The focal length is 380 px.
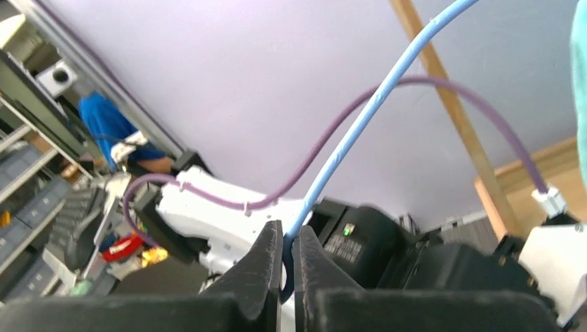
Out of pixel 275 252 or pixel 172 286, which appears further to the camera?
pixel 172 286

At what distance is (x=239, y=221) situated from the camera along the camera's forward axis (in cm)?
34.3

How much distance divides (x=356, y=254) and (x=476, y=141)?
0.854 ft

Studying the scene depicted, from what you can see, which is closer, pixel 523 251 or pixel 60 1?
pixel 523 251

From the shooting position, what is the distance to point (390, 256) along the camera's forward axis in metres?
0.293

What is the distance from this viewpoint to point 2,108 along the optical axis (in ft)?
10.434

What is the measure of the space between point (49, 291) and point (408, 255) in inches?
130.23

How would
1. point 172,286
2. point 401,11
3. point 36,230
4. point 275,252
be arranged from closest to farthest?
point 275,252, point 401,11, point 172,286, point 36,230

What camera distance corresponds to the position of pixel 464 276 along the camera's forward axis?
0.720ft

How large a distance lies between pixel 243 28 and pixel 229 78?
0.281 feet

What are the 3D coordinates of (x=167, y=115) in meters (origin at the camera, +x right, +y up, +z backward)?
(-0.227, 0.091, -0.698)

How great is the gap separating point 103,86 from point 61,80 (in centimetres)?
6.4

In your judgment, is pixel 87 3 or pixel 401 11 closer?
pixel 401 11

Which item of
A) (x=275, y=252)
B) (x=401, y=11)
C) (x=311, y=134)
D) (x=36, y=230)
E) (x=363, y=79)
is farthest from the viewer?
(x=36, y=230)

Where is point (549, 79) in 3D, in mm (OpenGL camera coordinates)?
(371, 125, -554)

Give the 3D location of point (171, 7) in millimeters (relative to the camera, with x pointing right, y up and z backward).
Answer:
(-183, 238, -586)

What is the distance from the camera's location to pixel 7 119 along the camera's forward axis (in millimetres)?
3237

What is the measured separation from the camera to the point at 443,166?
2.204 ft

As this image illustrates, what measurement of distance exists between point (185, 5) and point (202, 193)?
0.342 meters

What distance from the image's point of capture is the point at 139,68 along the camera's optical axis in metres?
0.652

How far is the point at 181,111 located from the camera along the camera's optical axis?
68.8 cm

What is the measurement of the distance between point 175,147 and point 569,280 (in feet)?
2.038

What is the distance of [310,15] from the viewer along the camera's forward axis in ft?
1.839
